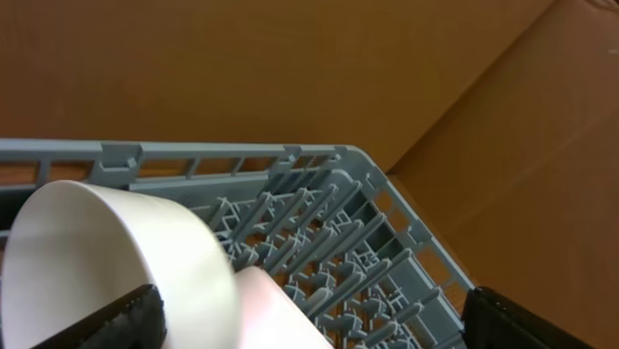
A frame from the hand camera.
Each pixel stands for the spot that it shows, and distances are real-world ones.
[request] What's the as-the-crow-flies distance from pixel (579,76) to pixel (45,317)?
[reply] 72.1 cm
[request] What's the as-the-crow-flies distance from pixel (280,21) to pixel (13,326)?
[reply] 30.3 cm
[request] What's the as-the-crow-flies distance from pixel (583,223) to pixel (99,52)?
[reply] 68.6 cm
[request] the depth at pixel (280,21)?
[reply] 34.5 cm
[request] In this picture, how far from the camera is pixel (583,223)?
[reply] 56.1 cm
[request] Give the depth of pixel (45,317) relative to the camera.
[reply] 16.5 cm
